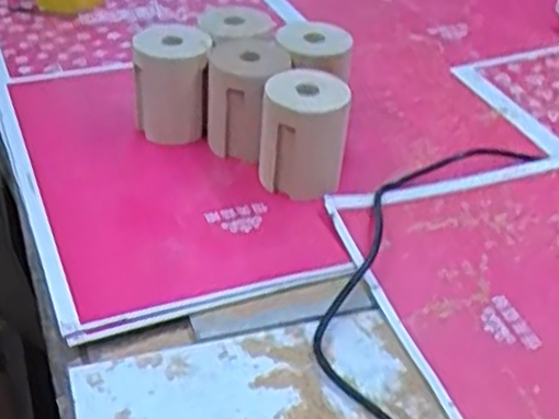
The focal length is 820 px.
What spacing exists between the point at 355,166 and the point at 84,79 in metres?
0.369

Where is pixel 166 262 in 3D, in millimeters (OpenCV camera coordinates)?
(-97, 46, 700)

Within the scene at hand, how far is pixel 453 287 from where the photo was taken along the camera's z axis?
69.6 centimetres

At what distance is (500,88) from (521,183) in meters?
0.191

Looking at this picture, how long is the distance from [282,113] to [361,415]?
28.0 centimetres

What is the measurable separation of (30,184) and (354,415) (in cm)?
40.9

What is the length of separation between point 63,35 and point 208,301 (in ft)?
1.706

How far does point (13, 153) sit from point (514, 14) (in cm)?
69.2

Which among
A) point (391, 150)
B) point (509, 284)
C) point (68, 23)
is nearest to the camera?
point (509, 284)

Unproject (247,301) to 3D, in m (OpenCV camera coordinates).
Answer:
(-0.027, 0.077, 0.684)

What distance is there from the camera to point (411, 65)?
1.013 m

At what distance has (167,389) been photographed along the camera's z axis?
60.1 cm

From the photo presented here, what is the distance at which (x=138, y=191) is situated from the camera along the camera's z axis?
78.7 cm

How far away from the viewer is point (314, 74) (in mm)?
784

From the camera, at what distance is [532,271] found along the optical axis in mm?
727

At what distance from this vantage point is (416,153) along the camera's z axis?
856 mm

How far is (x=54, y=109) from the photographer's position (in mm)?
922

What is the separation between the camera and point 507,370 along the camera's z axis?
2.102 ft

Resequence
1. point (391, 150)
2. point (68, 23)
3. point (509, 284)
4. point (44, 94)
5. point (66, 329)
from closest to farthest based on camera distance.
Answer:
point (66, 329), point (509, 284), point (391, 150), point (44, 94), point (68, 23)

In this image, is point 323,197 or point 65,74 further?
point 65,74

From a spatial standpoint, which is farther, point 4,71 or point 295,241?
point 4,71

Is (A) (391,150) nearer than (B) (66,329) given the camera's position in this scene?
No

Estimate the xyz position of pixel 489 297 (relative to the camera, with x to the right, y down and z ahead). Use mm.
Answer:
(176, 74, 694)
